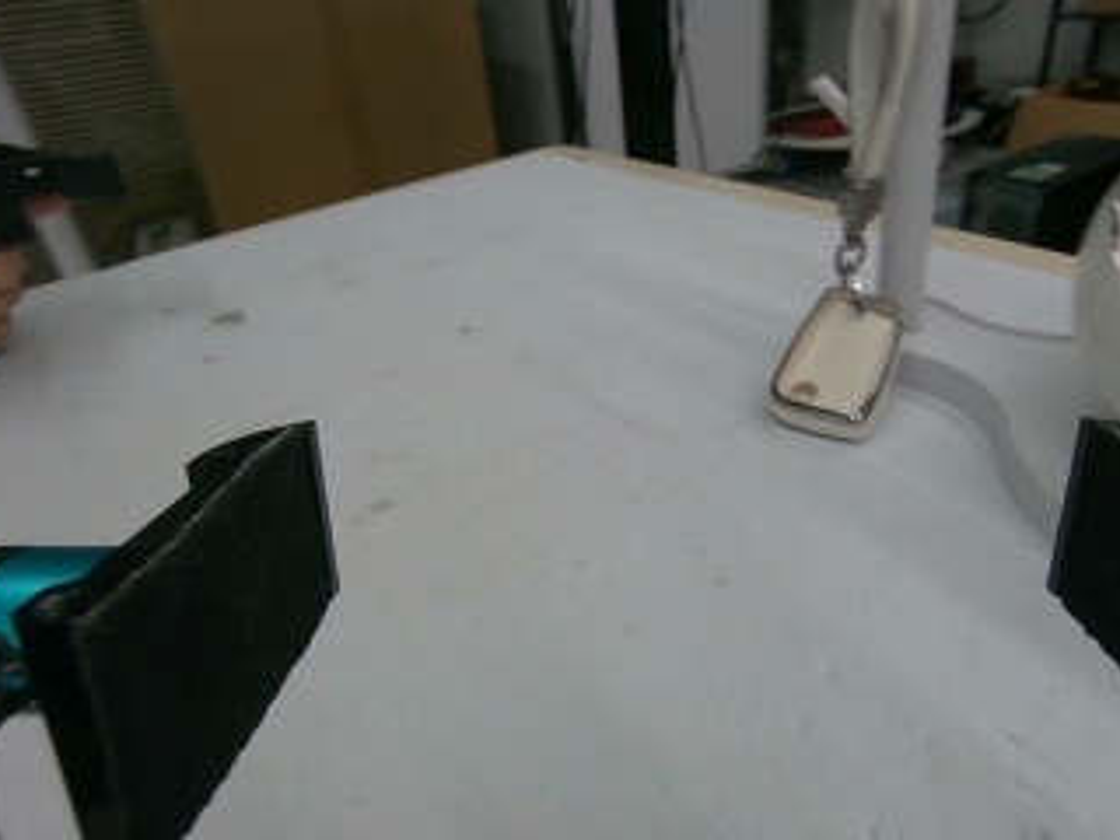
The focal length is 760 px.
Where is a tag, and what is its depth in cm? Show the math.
Location: (838, 365)
Edges: (788, 346), (891, 381)
Apparent size = √((891 − 788)² + (381 − 346)²) = 109 px
Physical size ≈ 4.1 cm
Distance = focal length × physical size / apparent size = 760 × 4.1 / 109 = 28.6 cm
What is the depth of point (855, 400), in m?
0.283
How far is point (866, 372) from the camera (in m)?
0.293
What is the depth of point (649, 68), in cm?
135.7
